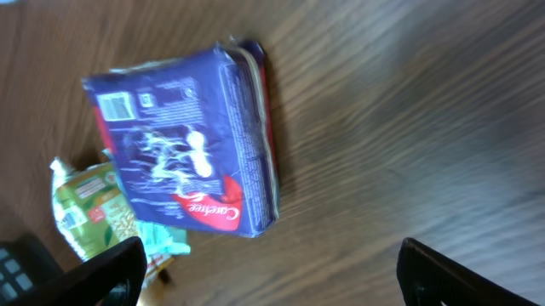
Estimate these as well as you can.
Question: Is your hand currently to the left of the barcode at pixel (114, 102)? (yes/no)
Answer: No.

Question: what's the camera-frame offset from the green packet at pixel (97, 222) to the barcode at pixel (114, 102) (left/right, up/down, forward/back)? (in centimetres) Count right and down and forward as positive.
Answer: [7.0, -10.6, -9.2]

